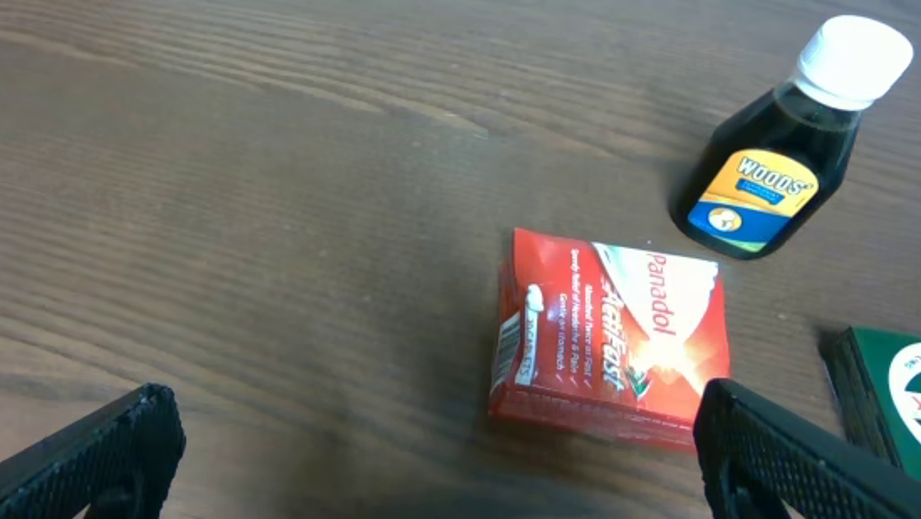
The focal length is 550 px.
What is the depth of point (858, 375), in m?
0.211
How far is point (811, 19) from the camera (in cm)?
40.2
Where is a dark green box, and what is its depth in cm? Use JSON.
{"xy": [893, 368], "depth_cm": 20.4}
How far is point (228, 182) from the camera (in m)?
0.279
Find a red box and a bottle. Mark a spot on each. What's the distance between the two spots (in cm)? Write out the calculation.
Red box: at (613, 351), depth ≈ 19.4 cm
Bottle: at (769, 172), depth ≈ 22.1 cm
Difference across the image ≈ 9.9 cm
Depth difference = 22.1 - 19.4 = 2.7 cm
Total distance = √(difference across the image² + depth difference²) = √(9.9² + 2.7²) = 10.3 cm
